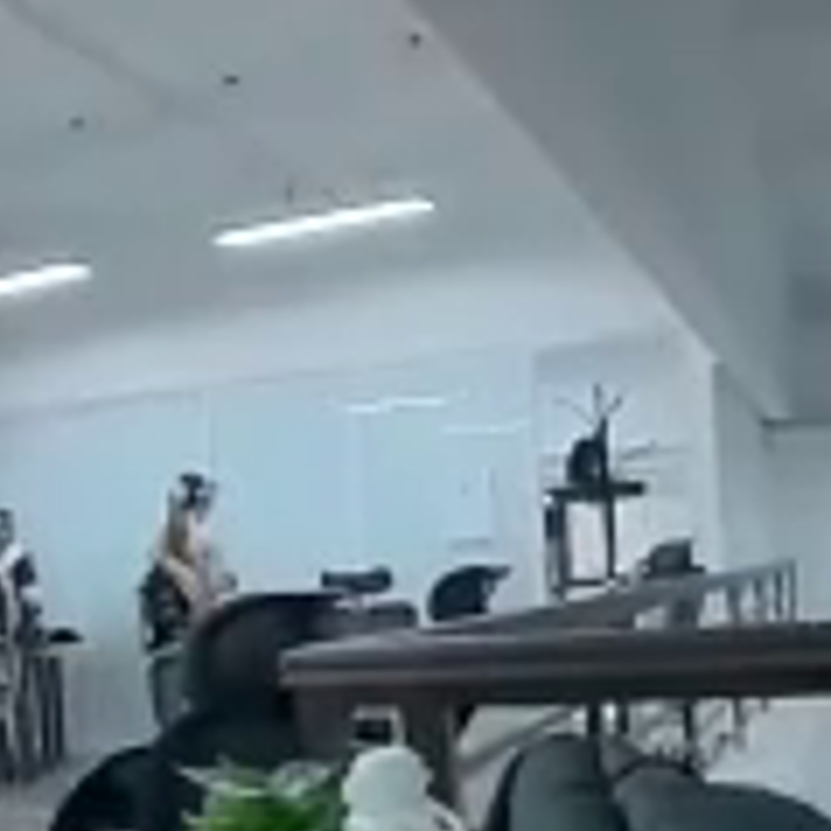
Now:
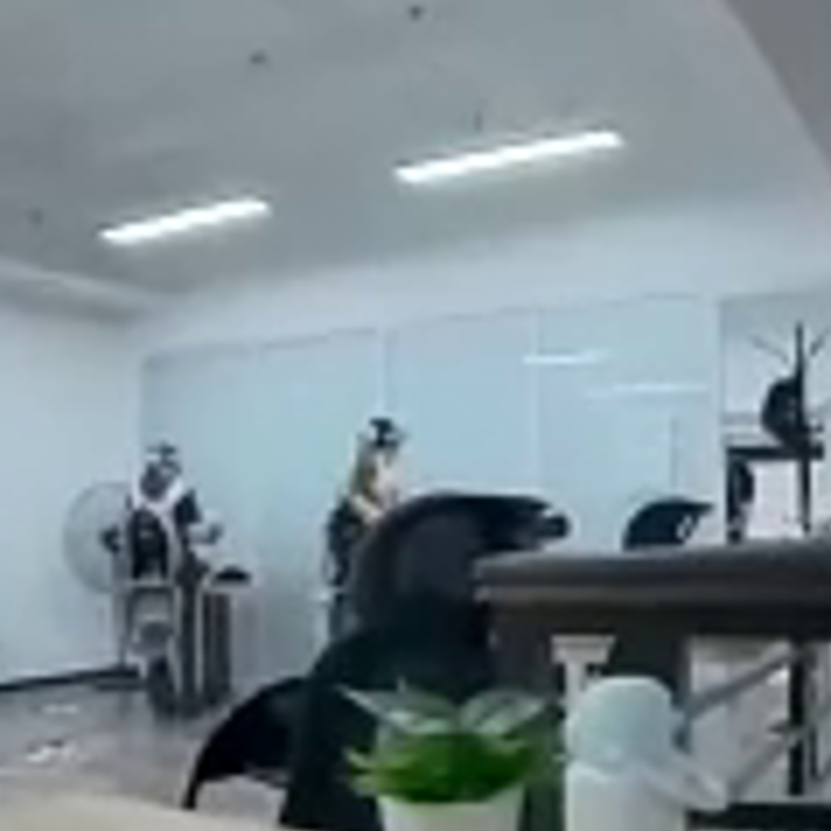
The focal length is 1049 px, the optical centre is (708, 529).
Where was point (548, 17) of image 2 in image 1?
[359, 87]
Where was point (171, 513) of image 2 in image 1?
[9, 573]
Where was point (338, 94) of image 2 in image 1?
[155, 160]
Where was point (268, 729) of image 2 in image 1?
[113, 795]
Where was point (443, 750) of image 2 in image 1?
[256, 810]
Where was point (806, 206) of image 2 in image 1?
[606, 268]
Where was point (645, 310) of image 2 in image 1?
[460, 363]
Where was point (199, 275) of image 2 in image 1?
[20, 337]
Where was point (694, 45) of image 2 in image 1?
[501, 111]
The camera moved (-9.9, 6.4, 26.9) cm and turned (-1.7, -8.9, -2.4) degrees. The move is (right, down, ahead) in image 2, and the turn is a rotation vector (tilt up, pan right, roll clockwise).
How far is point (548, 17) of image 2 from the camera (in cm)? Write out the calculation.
Same point in image 1: (359, 87)
Lens distortion: too large to triangulate
Depth ≈ 476.2 cm
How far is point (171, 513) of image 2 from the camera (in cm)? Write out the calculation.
Same point in image 1: (9, 573)
Lens distortion: too large to triangulate
Depth ≈ 563.8 cm
